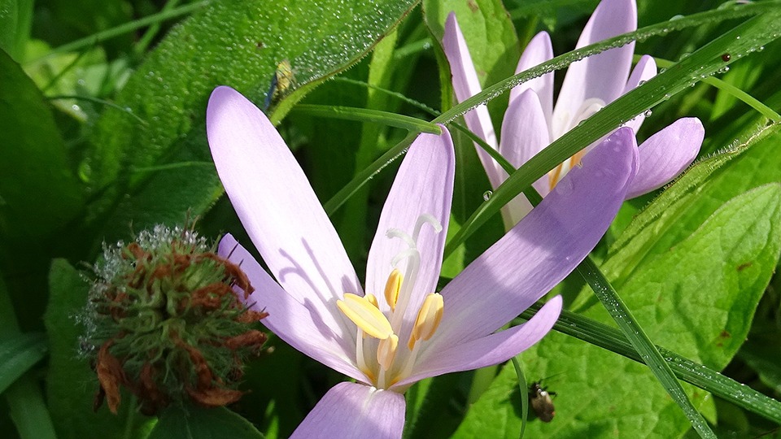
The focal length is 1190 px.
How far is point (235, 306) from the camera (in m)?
0.173
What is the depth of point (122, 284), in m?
0.172
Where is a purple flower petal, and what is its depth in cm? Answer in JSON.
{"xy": [279, 206], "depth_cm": 18.7}
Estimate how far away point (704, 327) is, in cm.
19.9
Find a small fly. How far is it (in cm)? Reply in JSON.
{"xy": [279, 84], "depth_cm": 20.2}
